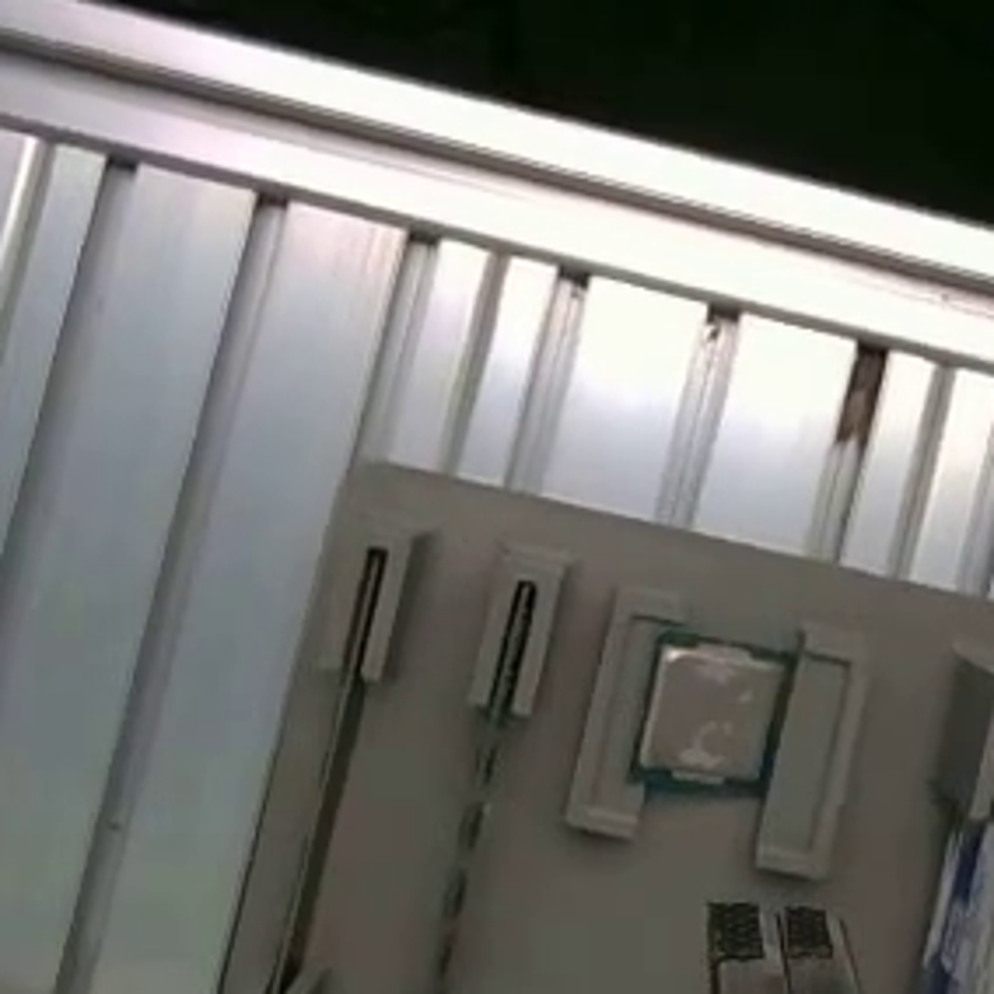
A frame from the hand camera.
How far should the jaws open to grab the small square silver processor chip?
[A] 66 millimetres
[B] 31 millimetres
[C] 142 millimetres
B
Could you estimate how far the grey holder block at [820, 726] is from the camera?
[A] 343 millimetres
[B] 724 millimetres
A
